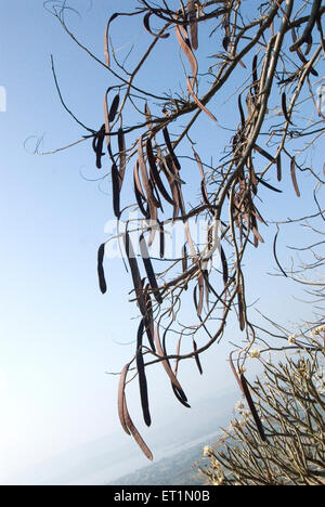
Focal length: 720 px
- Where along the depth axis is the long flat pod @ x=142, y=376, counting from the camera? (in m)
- roughly 2.694 m
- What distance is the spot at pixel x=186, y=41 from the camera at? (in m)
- roughly 3.197 m
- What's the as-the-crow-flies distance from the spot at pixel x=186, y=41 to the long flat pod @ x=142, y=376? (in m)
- roughly 1.507 m
